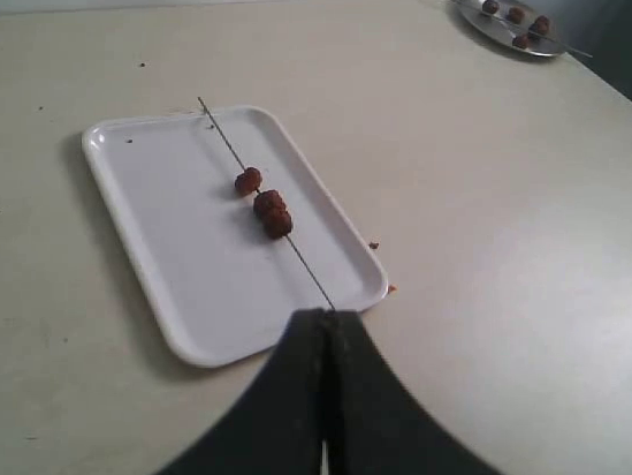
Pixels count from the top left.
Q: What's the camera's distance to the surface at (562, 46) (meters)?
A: 0.925 meters
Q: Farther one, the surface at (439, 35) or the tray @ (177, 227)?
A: The surface at (439, 35)
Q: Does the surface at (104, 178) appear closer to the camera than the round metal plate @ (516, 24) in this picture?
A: Yes
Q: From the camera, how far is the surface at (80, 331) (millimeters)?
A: 396 millimeters
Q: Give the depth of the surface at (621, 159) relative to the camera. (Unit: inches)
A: 29.5 inches
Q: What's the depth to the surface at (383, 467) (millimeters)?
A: 67 millimeters
